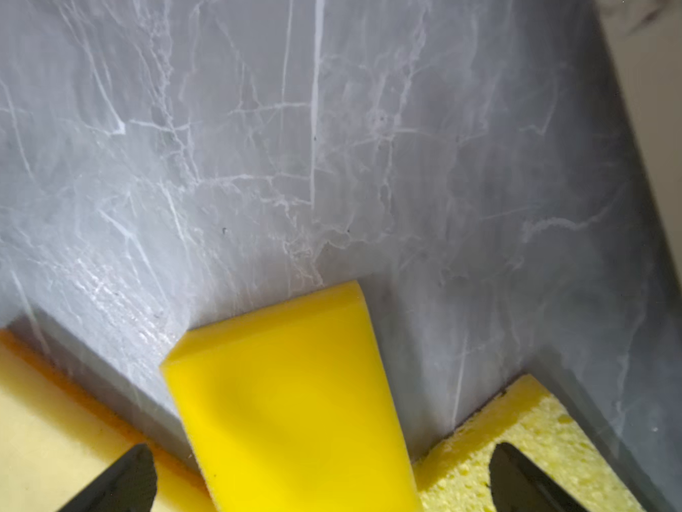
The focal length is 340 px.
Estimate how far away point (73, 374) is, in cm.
13.9
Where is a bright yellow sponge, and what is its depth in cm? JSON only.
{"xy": [294, 423], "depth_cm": 12.3}
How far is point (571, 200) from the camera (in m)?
0.132
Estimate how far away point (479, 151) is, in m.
0.127
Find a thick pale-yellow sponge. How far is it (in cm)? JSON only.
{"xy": [5, 435], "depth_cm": 12.1}
